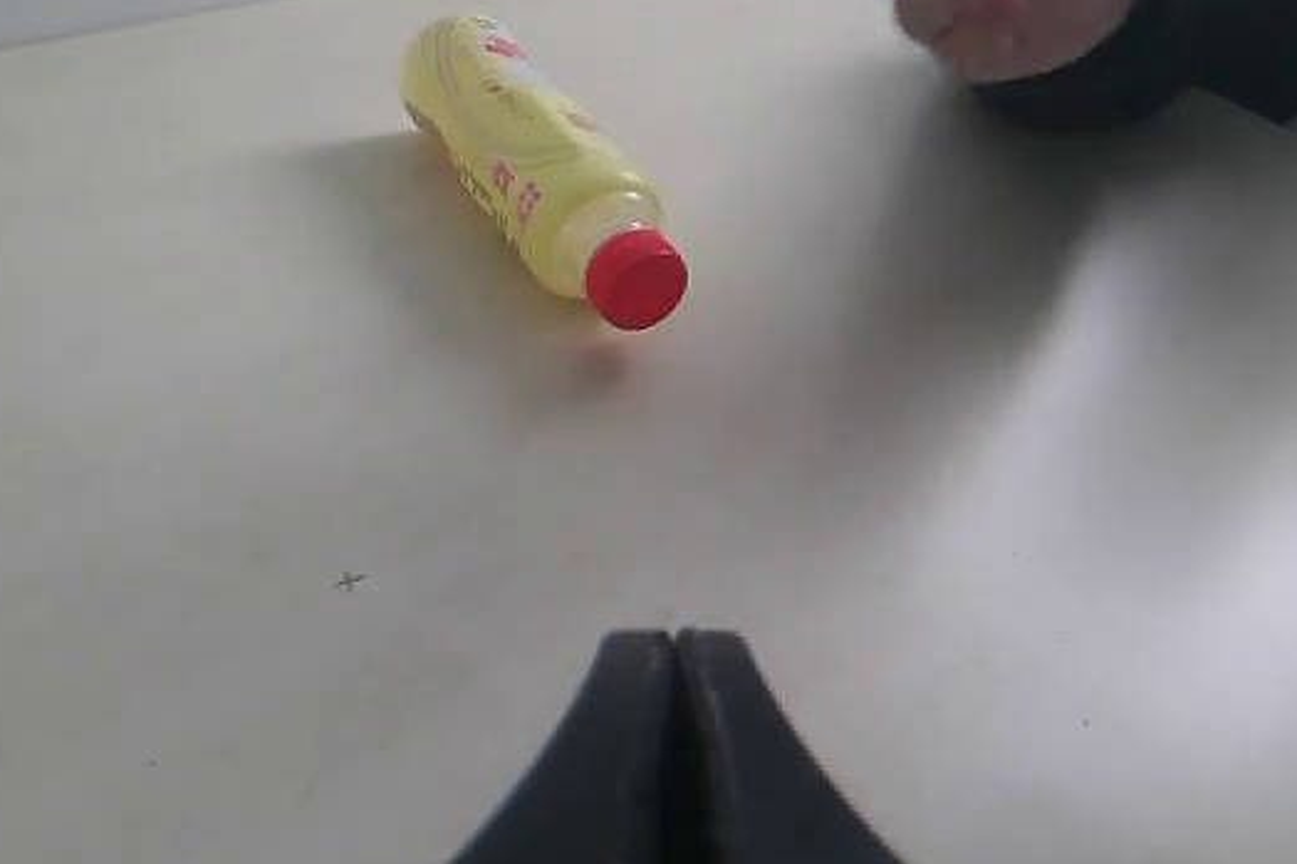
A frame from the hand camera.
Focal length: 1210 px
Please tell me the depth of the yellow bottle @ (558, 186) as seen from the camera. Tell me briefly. The depth is 501 millimetres.
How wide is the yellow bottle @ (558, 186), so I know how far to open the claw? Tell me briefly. It's about 59 millimetres across.
